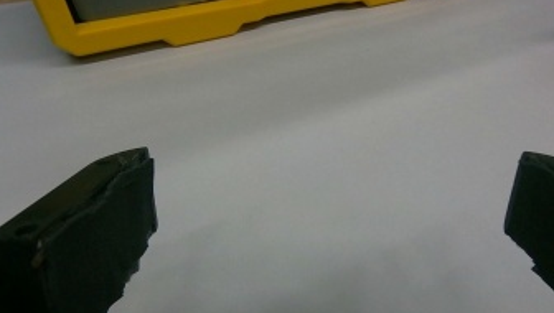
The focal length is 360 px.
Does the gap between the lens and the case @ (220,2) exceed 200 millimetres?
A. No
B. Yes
B.
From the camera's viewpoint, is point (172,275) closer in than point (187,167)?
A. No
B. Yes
B.
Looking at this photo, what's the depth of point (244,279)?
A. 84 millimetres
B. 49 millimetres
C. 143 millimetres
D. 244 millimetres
C.
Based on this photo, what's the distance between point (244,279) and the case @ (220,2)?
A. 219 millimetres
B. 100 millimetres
A.
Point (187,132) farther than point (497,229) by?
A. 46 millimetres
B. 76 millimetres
A.
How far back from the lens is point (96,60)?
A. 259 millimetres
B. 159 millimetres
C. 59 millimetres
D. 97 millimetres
A.
